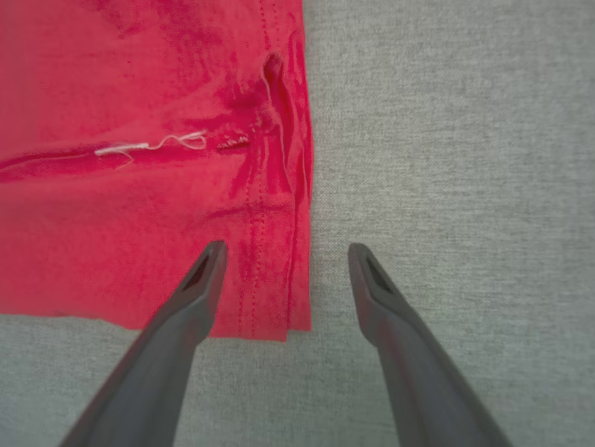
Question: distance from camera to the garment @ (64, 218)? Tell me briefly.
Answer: Relative to the camera, the garment @ (64, 218) sits at a depth of 13.6 cm.

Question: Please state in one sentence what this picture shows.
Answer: The picture shows a piece of red fabric with visible stitching lying on a grey textile surface, with two dark gripper fingers in the foreground.

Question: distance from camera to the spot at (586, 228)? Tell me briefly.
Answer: The camera is separated from the spot at (586, 228) by 11.4 cm.

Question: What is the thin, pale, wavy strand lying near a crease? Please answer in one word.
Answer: Thread

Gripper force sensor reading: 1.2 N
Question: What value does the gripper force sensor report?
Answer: The gripper force sensor reports 1.2 N.

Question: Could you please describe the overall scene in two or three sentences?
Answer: A folded and slightly wrinkled piece of red fabric lies on a grey, woven-looking surface, occupying the left side of the view. A loose, pale thread rests on the fabric near a crease. Two dark gripper fingers extend upward from the bottom of the image.

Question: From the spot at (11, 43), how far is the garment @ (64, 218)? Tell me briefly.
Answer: Taking depth into account, the spot at (11, 43) and the garment @ (64, 218) are 10.8 cm apart.

